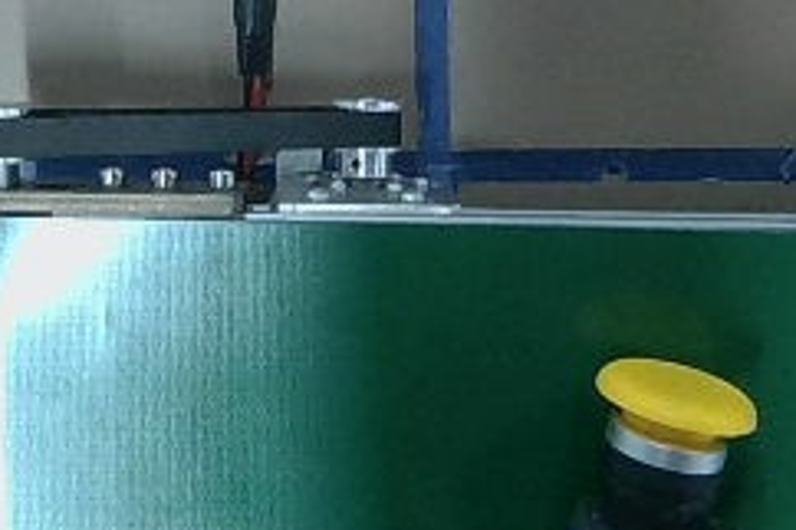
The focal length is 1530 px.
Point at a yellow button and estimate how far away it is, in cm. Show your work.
Position in the image: (672, 403)
Opposite edges: (595, 381), (753, 426)
Size in the image = sqrt((753 - 595)^2 + (426 - 381)^2) = 164 px
True size: about 4.0 cm
Distance = focal length * true size / size in the image = 1530 * 4.0 / 164 = 37.3 cm
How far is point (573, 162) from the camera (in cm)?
45.2
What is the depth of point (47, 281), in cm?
38.8
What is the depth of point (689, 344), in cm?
38.4
